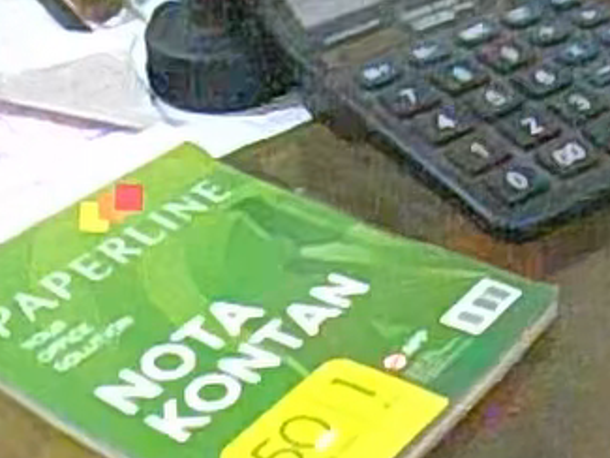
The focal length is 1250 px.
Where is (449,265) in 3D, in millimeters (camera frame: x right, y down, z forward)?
(41, 10, 351)

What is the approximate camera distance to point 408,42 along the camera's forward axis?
0.419 m

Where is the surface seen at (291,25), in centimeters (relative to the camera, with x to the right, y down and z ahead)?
(-0.4, -6.8, 42.1)

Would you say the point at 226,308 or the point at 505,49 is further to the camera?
the point at 505,49

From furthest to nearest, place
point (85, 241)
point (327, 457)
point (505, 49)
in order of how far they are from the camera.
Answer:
point (505, 49) > point (85, 241) > point (327, 457)

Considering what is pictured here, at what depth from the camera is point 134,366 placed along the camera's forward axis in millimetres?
330

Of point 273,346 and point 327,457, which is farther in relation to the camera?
point 273,346

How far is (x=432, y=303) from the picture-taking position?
13.30 inches

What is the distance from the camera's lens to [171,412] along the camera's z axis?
315mm

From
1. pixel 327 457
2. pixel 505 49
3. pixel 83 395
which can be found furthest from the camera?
pixel 505 49

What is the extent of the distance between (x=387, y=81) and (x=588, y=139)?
0.221 ft

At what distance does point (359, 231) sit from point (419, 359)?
0.207 ft

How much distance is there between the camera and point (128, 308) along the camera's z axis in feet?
1.146

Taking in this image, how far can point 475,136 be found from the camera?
38.2 cm

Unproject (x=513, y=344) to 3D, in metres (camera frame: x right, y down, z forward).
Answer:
(0.054, 0.030, 0.321)

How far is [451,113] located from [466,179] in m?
0.031

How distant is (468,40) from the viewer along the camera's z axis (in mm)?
420

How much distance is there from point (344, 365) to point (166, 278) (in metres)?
0.066

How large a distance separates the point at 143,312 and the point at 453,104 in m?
0.119

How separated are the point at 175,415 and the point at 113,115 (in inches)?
5.54

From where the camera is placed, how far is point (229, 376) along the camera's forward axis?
0.323m

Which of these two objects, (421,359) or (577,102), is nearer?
(421,359)

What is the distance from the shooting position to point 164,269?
0.363 meters
